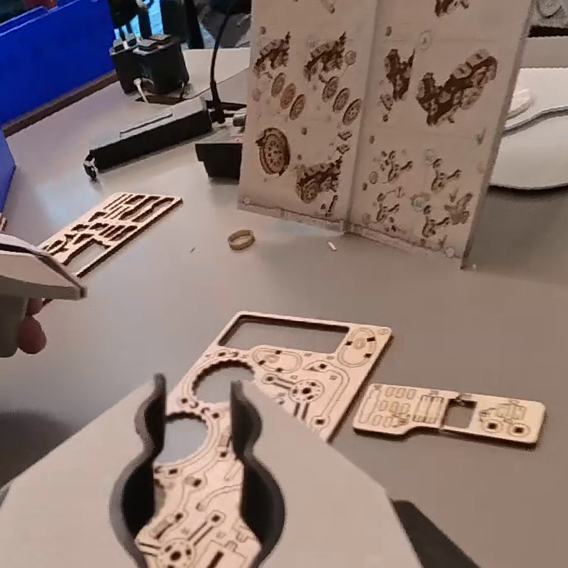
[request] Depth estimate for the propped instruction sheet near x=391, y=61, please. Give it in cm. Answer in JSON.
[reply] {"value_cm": 35.6}
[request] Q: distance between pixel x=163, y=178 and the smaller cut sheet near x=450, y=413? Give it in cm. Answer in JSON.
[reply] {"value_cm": 39.9}
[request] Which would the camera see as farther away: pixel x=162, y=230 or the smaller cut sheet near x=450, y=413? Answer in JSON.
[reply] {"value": "pixel x=162, y=230"}
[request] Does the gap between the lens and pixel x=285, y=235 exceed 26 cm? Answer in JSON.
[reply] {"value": true}
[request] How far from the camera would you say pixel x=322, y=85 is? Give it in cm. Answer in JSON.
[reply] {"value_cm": 38.0}
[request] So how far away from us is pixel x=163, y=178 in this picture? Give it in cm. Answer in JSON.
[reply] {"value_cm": 56.5}
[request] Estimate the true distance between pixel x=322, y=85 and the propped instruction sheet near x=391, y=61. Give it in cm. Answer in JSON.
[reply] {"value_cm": 4.2}
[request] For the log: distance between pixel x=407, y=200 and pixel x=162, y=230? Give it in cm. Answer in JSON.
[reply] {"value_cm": 19.9}
